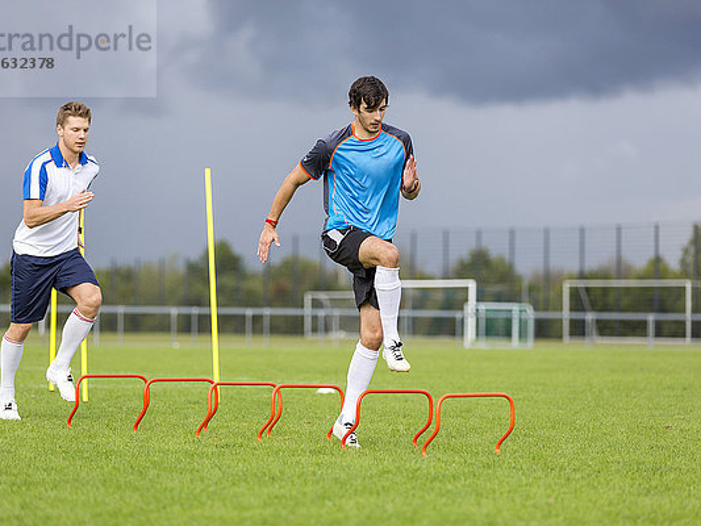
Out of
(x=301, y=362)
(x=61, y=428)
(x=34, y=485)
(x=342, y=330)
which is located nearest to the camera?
(x=34, y=485)

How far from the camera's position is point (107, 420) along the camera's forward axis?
14197mm

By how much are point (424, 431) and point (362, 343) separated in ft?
2.45

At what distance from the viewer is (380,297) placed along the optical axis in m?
11.9

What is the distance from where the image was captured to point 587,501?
8.30 m

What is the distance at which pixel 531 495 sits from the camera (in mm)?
8538

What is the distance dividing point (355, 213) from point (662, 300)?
63.1 metres

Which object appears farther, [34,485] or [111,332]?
[111,332]

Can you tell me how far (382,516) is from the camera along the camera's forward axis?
7.55 meters

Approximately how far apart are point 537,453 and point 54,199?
486cm

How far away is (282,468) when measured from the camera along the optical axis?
31.8 ft

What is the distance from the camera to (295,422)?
47.4 ft

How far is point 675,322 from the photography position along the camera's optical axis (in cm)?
7011

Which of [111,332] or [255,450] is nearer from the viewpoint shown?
[255,450]

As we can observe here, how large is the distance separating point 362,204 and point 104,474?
3506 mm

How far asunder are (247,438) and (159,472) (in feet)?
9.36

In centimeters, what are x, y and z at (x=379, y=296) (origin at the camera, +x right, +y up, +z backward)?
(19, -22, -1187)

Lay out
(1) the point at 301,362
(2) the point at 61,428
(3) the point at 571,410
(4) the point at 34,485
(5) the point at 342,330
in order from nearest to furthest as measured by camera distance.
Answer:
(4) the point at 34,485 < (2) the point at 61,428 < (3) the point at 571,410 < (1) the point at 301,362 < (5) the point at 342,330

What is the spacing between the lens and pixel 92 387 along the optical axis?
69.6 ft

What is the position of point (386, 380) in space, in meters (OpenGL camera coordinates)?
(0.51, -1.70, -25.64)

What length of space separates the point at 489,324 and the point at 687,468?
183ft

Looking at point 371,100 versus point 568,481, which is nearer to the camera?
point 568,481

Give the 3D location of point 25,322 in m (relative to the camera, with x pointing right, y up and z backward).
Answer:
(-2.66, -0.49, -14.59)
